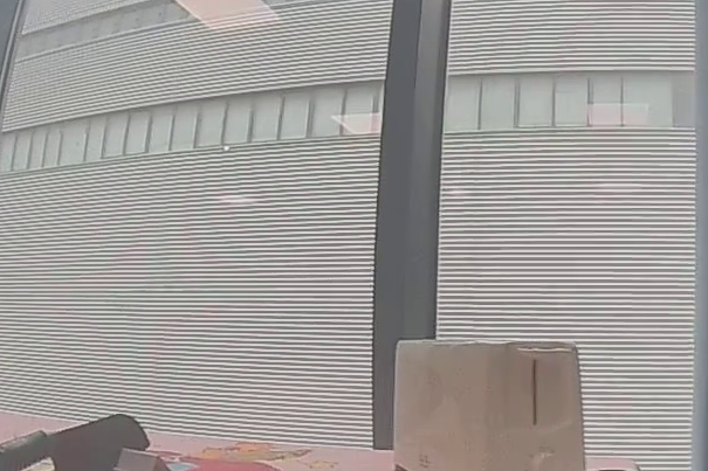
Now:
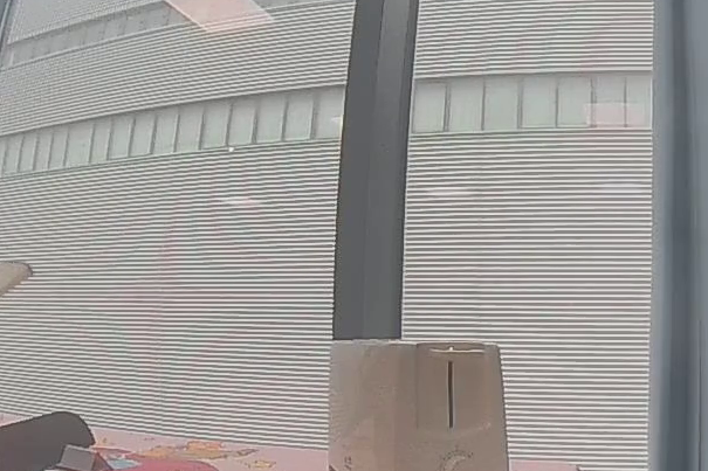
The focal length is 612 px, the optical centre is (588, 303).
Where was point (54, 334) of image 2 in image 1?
[71, 335]
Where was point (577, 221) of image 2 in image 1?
[614, 221]
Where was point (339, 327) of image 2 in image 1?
[380, 327]
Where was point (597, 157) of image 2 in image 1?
[633, 157]
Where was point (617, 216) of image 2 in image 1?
[653, 216]
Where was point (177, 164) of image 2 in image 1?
[201, 161]
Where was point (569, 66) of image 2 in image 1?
[604, 67]
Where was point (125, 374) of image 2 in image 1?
[148, 374]
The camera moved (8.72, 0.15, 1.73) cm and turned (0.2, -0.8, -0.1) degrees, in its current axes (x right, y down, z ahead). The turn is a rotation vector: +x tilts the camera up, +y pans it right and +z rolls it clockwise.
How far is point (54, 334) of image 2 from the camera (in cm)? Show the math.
Same point in image 1: (71, 335)
Lens distortion: too large to triangulate
Estimated depth ≈ 127.6 cm
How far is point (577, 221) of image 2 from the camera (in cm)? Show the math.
Same point in image 1: (614, 221)
Lens distortion: small
Without the rotation = (614, 221) rotated by (-0.2, 0.8, 0.1) degrees = (623, 223)
Shift in x = 623 - 577 = 46 px
Pixels from centre = 623 - 588 = 35 px
Depth = (focal length * move right - pixels from centre * move ahead) / shift = (612 * 8.72 - 35 * 1.73) / 46 = (5336.64 - 60.55) / 46 = 5276.09 / 46 = 114.7 cm
